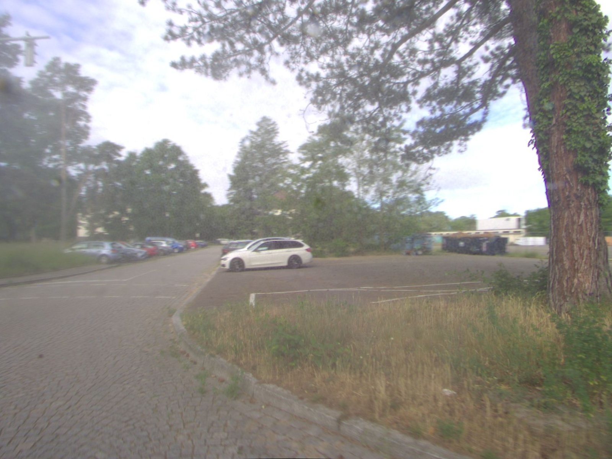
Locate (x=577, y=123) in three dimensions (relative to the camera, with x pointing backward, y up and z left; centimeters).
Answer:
(-575, 149, -398)

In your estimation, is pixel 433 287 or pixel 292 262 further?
pixel 292 262

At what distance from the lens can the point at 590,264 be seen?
5.86 m

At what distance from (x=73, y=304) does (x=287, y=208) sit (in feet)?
61.5

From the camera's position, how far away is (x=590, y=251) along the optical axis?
230 inches

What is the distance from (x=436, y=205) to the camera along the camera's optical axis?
2857 centimetres

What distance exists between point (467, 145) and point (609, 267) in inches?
242

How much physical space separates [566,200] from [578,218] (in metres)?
0.30

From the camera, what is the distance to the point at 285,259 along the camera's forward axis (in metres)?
18.3

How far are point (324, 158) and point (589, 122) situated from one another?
799 inches

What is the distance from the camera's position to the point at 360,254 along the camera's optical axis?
28670 mm

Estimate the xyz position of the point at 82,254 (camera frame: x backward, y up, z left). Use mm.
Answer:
(-21661, -1428, 13309)

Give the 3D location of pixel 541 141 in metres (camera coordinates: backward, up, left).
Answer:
(-6.29, 1.37, -3.80)

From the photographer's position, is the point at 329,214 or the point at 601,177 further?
the point at 329,214

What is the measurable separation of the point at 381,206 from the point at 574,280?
21.6 meters

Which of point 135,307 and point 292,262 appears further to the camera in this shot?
point 292,262

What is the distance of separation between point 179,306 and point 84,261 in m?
15.5

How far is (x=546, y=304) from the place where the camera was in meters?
6.33

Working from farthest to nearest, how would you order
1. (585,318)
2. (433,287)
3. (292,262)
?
(292,262)
(433,287)
(585,318)

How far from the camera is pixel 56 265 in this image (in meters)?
17.5

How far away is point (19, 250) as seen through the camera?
1627cm

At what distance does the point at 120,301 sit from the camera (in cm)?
912

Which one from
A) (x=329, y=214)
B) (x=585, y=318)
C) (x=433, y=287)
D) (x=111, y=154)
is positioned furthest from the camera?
(x=111, y=154)
